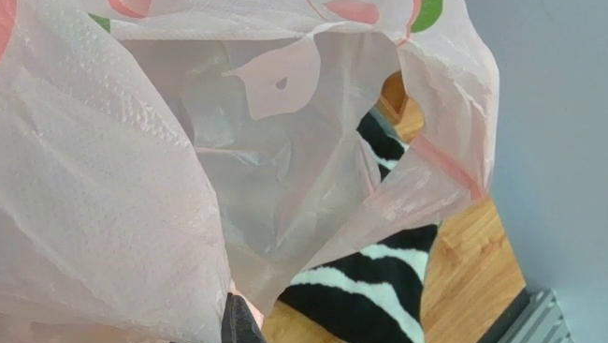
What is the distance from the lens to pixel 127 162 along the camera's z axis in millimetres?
110

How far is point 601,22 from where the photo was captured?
2.652 feet

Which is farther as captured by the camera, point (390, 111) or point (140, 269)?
point (390, 111)

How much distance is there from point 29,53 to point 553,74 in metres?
0.833

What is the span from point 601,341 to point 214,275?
3.024ft

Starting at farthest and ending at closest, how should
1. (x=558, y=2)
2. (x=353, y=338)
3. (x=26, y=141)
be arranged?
(x=558, y=2) > (x=353, y=338) > (x=26, y=141)

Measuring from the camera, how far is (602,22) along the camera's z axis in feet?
2.648

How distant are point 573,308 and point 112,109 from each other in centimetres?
92.0

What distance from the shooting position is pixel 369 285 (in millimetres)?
571

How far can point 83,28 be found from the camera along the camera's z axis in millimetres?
111

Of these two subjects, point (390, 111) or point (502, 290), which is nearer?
point (390, 111)

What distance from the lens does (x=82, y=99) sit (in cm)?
10.9

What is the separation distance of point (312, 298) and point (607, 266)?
524mm

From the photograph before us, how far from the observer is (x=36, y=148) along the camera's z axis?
0.104 meters

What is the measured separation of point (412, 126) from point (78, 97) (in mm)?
697

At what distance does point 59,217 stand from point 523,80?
33.23 inches

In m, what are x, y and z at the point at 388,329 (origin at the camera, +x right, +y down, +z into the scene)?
(0.077, 0.147, 0.568)

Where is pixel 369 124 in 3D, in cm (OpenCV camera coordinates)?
(6.5, -4.7, 64.7)

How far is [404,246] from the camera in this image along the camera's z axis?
64.5cm

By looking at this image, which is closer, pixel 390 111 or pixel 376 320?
pixel 376 320

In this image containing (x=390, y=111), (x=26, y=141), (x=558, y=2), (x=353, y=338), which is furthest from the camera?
(x=558, y=2)

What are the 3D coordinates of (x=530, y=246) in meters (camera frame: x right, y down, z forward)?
(0.321, 0.111, 0.913)

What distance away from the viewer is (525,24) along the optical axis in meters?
0.856
